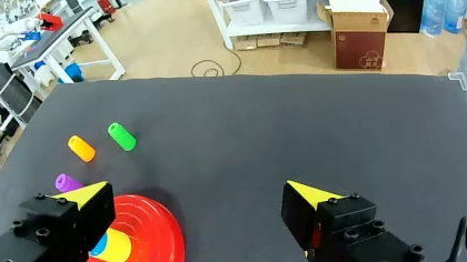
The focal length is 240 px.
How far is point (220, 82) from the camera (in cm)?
44.9
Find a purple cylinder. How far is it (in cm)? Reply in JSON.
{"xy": [67, 183], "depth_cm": 34.1}
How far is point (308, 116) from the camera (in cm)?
32.7
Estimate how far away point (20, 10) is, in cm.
301.6
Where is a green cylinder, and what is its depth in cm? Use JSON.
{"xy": [121, 135], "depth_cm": 40.0}
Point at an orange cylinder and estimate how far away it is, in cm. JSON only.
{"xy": [79, 147], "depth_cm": 41.8}
